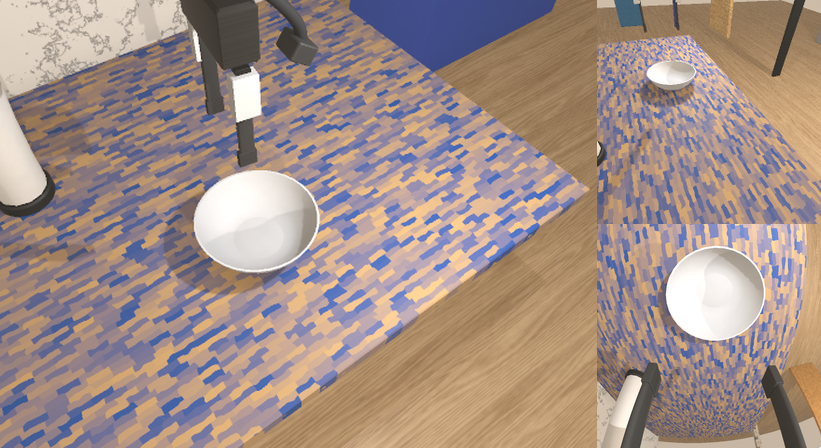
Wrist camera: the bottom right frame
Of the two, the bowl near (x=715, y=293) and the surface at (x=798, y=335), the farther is the surface at (x=798, y=335).
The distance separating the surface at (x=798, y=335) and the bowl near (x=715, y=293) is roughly 52.1in.
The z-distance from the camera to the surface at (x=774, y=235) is 8.2in.
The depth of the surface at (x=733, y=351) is 14.5in.
